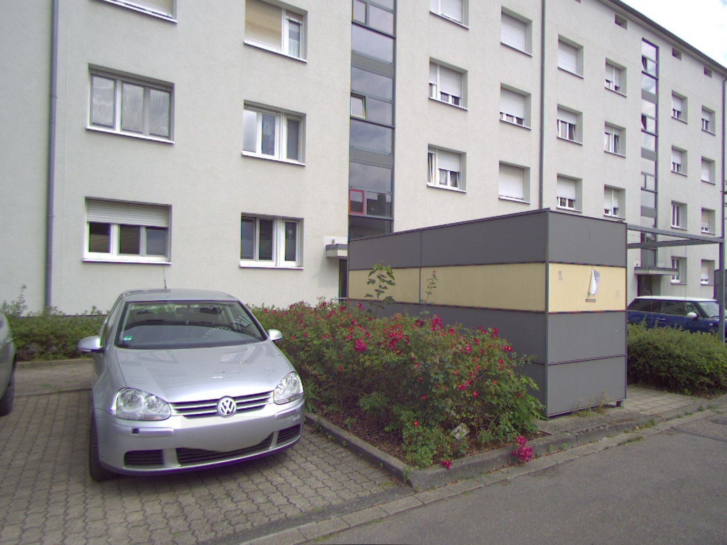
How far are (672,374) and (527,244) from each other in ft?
11.8

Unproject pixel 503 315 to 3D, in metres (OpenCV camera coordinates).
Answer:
(1.69, 0.50, 5.37)

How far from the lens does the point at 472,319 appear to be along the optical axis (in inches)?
227

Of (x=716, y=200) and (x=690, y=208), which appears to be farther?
(x=716, y=200)

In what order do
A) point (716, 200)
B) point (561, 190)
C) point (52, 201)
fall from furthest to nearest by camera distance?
point (716, 200) > point (561, 190) > point (52, 201)

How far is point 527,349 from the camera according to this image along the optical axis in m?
5.06

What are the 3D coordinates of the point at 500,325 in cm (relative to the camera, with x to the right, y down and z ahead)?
(166, 62, 540)

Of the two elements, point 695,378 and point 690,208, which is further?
point 690,208

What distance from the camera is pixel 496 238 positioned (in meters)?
5.52

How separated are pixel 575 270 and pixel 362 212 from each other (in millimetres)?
11380

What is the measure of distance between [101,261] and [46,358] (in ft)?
8.62

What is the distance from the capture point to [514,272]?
17.3ft

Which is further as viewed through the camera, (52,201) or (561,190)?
(561,190)

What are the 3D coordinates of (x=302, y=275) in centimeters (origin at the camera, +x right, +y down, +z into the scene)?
(-167, 10, 1243)

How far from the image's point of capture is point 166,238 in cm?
1080

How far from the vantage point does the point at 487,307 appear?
560cm

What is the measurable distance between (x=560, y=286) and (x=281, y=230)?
343 inches

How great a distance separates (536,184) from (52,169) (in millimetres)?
15791

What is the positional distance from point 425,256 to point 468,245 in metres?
0.87

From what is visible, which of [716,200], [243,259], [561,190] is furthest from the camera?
[716,200]

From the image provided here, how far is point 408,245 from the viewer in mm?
7029

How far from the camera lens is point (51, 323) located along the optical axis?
808 cm

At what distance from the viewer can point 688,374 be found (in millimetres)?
6508
